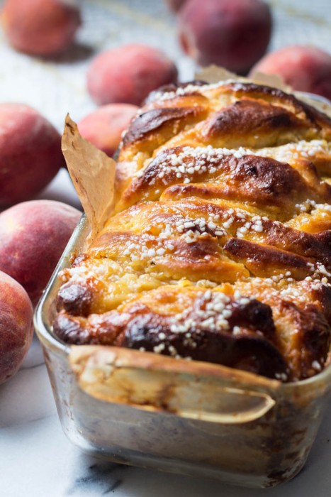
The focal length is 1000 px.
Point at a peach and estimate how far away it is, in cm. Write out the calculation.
Pixel: (128, 74)
Opposite edges: (87, 84), (173, 63)
Size in pixels = sqrt((173 - 87)**2 + (84 - 63)**2) = 89 px
Actual size ~ 6.9 cm
Distance from the camera = focal length * actual size / size in pixels = 1000 * 6.9 / 89 = 77.5 cm
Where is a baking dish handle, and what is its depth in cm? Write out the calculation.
Pixel: (171, 385)
Opposite edges: (71, 367), (274, 404)
Size in pixels = sqrt((274 - 71)**2 + (404 - 367)**2) = 206 px
Actual size ~ 8.8 cm
Distance from the camera = focal length * actual size / size in pixels = 1000 * 8.8 / 206 = 42.7 cm
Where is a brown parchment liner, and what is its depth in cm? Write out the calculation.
Pixel: (90, 175)
Opposite edges: (67, 114), (103, 225)
Size in pixels = sqrt((103 - 67)**2 + (225 - 114)**2) = 117 px
Actual size ~ 6.2 cm
Distance from the camera = focal length * actual size / size in pixels = 1000 * 6.2 / 117 = 53.0 cm
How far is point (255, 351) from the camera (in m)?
0.44
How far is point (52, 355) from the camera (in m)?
0.45
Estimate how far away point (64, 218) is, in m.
0.58
